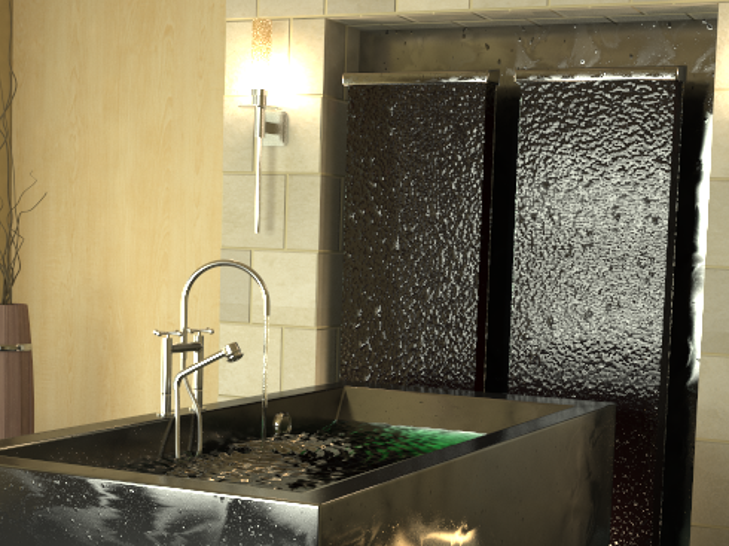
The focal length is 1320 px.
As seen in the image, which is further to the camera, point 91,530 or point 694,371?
point 694,371

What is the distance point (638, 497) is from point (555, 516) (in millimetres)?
906

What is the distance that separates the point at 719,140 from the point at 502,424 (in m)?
1.26

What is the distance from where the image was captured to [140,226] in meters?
6.12

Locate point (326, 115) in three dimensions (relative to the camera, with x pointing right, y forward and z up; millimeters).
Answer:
(-148, 5356, 628)

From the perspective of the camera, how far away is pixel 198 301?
598cm

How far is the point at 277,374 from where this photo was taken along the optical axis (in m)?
5.43

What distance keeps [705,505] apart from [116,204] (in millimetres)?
3043

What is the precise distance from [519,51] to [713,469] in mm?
1816

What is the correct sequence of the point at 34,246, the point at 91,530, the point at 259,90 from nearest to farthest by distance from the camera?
the point at 91,530 < the point at 259,90 < the point at 34,246

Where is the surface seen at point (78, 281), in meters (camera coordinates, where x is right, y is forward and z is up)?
(-1.34, 6.29, -0.05)

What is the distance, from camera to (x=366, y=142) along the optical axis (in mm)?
5252

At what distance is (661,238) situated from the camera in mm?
4719

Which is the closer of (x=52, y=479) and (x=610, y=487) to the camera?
(x=52, y=479)

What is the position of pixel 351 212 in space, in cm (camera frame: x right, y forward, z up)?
(-5, 528, 24)

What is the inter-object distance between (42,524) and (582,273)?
2.52 metres

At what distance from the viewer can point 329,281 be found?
5.43m

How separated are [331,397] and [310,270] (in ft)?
2.60

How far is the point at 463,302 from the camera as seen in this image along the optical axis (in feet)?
16.6

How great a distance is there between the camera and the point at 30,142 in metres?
6.40

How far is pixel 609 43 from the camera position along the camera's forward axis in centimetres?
510

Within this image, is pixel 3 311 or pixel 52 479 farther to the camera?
pixel 3 311

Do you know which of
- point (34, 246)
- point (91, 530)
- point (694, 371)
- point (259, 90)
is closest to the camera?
point (91, 530)
